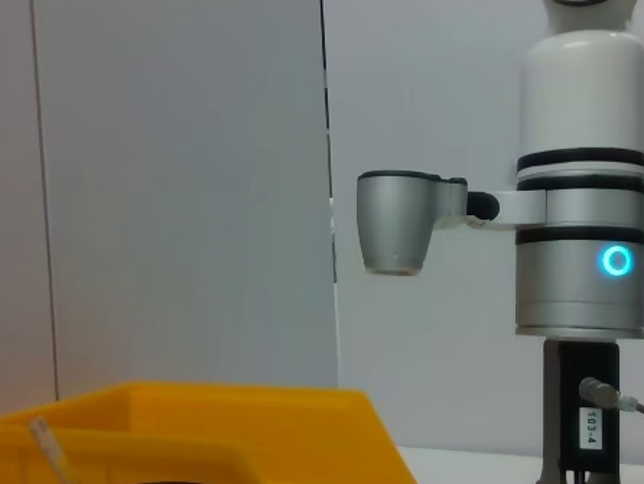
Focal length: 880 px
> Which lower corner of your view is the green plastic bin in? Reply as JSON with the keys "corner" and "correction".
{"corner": "lower left", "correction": "The bin is yellow-orange, not green."}
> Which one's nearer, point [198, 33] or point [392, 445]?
point [392, 445]
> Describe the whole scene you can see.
A white and silver robot arm comes down on the right, with a grey cup-shaped part sticking out from its side and a black piece at its lower end. A yellow-orange plastic bin fills the lower left, and plain pale grey and white panels stand behind everything.
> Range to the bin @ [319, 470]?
about 53.8 centimetres
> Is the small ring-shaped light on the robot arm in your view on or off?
The ring light is on.
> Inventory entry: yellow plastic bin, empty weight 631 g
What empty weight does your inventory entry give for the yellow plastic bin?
The entry gives an empty weight of 631 g.
